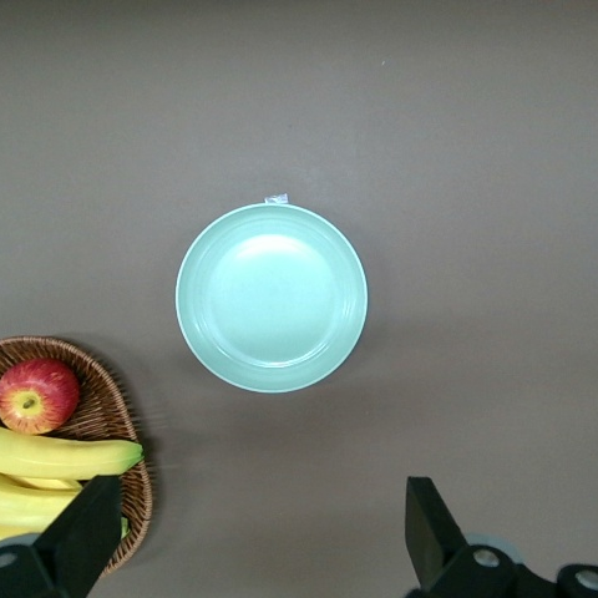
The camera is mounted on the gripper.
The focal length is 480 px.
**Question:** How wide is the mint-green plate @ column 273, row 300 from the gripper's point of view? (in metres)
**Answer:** Close to 0.197 metres.

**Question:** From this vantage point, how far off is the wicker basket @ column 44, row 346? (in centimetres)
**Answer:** I'd say 49.8 centimetres.

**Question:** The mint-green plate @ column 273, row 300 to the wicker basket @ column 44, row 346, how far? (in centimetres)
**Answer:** Best guess: 24.3 centimetres.

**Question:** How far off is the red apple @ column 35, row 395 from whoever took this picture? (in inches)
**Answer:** Its depth is about 18.2 inches.

